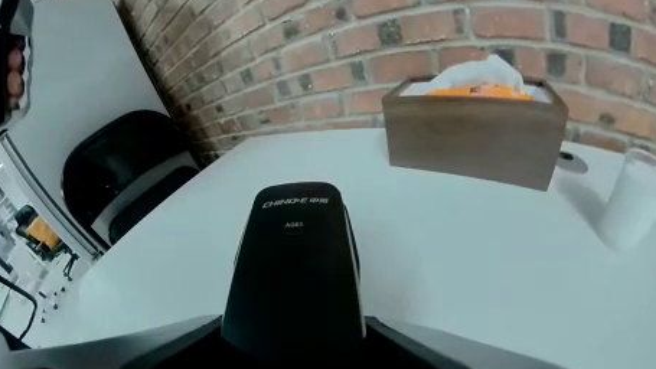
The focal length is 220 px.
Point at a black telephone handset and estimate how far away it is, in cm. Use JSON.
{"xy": [293, 263], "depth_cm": 10.0}
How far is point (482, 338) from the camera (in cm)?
11.4
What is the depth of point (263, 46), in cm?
41.7
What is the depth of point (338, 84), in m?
0.398
